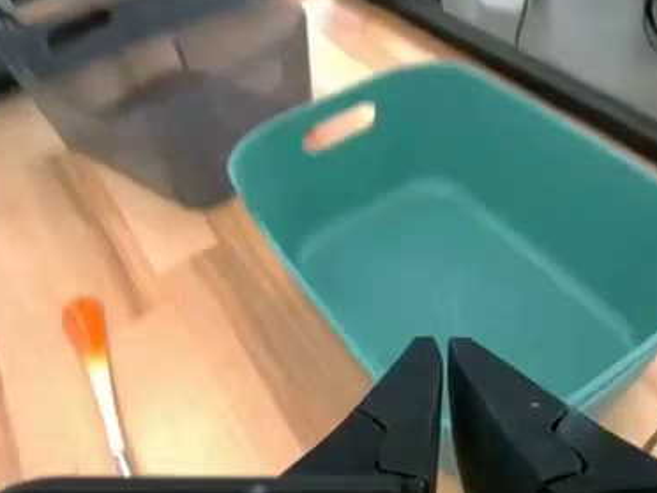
Q1. how far left or right do the fingers have to go to be in line with the teal bin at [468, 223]
A1. right: 3.1 cm

Q2. Moving forward 50 cm along where it's aimed, does the hand stay short of the orange-handled utensil? Yes or no?
A2. no

Q3. sideways offset the orange-handled utensil vs gripper
A3. left: 18.5 cm

Q4. I want to know how far the teal bin is from the camera.
A4. approx. 34.2 cm

